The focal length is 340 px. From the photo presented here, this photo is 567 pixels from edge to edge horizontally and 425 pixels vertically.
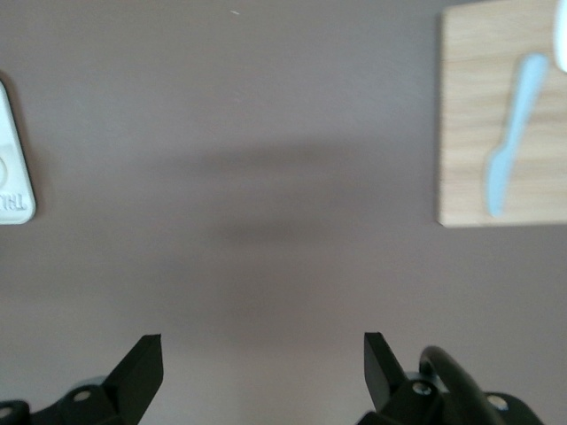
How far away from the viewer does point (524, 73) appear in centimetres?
35.7

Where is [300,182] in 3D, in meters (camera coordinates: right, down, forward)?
(0.019, -0.039, 0.435)

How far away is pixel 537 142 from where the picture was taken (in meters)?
0.371

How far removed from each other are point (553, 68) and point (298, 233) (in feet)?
1.083

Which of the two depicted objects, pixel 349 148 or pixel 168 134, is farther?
pixel 168 134

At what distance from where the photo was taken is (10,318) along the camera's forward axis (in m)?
0.578

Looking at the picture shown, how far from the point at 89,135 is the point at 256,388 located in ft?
1.458

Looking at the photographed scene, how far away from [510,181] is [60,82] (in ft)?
1.893

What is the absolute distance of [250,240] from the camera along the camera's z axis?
467mm

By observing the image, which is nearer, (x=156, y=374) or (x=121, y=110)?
(x=156, y=374)

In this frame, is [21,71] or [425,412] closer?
[425,412]

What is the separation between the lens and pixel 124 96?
1.455 feet

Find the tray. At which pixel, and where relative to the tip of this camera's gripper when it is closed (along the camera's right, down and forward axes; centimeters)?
(13, 177), offset (-39.0, -11.3, 33.6)

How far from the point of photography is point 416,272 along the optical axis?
17.34 inches

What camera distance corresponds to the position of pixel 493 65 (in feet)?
1.181

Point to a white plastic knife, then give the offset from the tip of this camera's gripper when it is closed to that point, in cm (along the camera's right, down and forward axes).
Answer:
(499, 172), offset (25.3, -10.7, 22.2)

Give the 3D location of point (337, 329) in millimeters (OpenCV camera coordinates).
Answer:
(72, 163, 480)

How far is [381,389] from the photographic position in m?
0.122

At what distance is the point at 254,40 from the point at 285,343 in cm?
40.9
